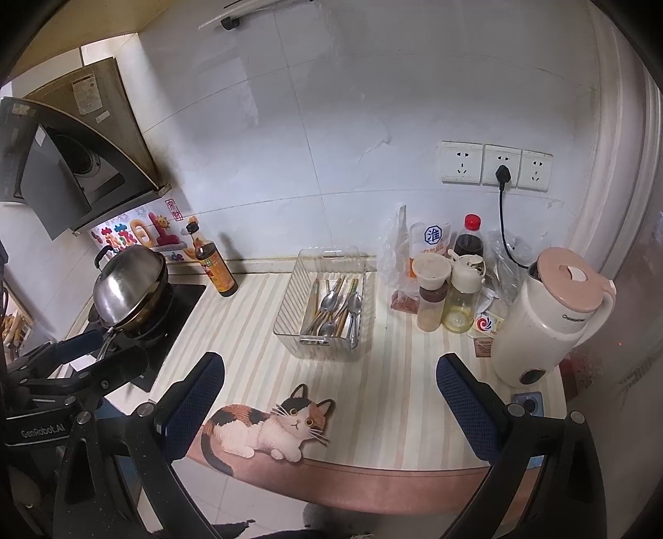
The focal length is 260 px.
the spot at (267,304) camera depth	66.4 cm
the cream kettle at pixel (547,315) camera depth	25.5 cm
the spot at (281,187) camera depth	54.7 cm
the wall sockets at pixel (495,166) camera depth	39.3 cm
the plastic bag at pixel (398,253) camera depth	52.0 cm
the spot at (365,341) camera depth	53.1 cm
